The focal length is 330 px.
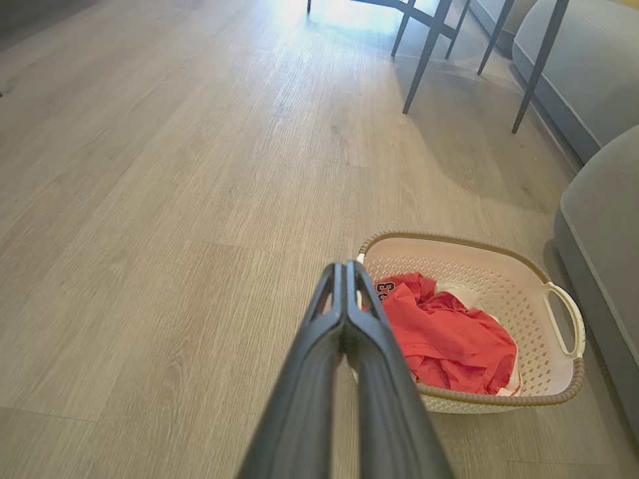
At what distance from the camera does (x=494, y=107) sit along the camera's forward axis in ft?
3.765

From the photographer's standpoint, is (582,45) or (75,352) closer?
(75,352)

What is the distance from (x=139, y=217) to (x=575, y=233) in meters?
0.854

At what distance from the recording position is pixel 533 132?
1.061m

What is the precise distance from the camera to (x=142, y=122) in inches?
34.29

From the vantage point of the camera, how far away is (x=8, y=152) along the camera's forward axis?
0.764 m

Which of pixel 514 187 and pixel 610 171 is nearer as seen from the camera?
pixel 610 171

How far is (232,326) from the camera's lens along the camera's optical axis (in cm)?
53.4

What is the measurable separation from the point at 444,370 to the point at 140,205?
2.123 feet

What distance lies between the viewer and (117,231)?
0.645 m

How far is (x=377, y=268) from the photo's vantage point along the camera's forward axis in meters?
0.536

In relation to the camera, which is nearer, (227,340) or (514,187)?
(227,340)

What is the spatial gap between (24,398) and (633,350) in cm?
85.5

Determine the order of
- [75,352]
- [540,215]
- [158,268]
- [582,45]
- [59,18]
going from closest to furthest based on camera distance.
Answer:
1. [75,352]
2. [158,268]
3. [540,215]
4. [582,45]
5. [59,18]

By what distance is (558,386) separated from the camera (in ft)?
1.226

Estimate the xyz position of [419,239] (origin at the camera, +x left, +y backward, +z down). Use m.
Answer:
(-0.154, -0.490, -0.001)

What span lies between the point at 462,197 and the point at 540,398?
55.2 centimetres

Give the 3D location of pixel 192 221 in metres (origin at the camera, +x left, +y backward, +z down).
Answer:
(0.254, -0.675, -0.038)

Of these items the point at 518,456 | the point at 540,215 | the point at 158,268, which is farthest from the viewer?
the point at 540,215

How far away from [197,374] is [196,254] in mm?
224

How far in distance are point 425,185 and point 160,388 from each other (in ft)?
2.267

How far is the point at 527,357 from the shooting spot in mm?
452

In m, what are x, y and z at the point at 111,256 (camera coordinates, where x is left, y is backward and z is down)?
(0.370, -0.610, 0.029)
